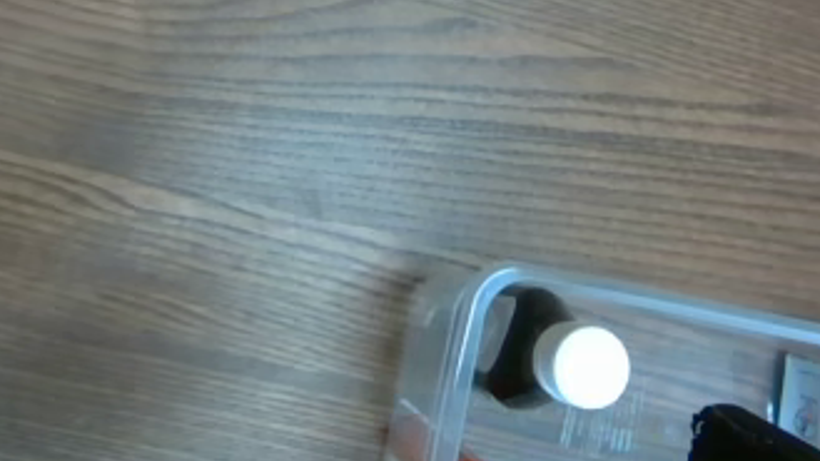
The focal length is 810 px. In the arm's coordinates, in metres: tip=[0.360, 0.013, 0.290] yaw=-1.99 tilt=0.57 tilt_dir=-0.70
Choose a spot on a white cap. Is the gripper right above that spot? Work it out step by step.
White cap: pixel (579, 355)
Where the gripper would land: (184, 273)
Gap right in the picture ≈ 0.139 m
Gap up in the picture ≈ -0.024 m
Picture right, in the arm's axes = (cos(yaw), sin(yaw)) = (cos(-1.99), sin(-1.99)) = (-0.407, -0.913)
Picture up, in the arm's axes = (-sin(yaw), cos(yaw)) = (0.913, -0.407)
Move = gap right · picture right + gap up · picture up = 0.139 · (-0.407, -0.913) + (-0.024) · (0.913, -0.407) = (-0.078, -0.117) m
New position = tip + move = (0.360, 0.013) + (-0.078, -0.117) = (0.282, -0.104) m
Distance to move = √((-0.078)² + (-0.117)²) = 0.141 m
Lined up (within 0.02 m)? 0.141 ≥ 0.02, so no
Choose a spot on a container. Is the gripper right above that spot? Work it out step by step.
Container: pixel (589, 459)
Where the gripper would land: (184, 273)
Gap right in the picture ≈ 0.207 m
Gap up in the picture ≈ -0.095 m
Picture right, in the arm's axes = (cos(yaw), sin(yaw)) = (cos(-1.99), sin(-1.99)) = (-0.407, -0.913)
Picture up, in the arm's axes = (-sin(yaw), cos(yaw)) = (0.913, -0.407)
Move = gap right · picture right + gap up · picture up = 0.207 · (-0.407, -0.913) + (-0.095) · (0.913, -0.407) = (-0.171, -0.150) m
New position = tip + move = (0.360, 0.013) + (-0.171, -0.150) = (0.189, -0.137) m
Distance to move = √((-0.171)² + (-0.150)²) = 0.227 m
Lined up (within 0.02 m)? 0.227 ≥ 0.02, so no
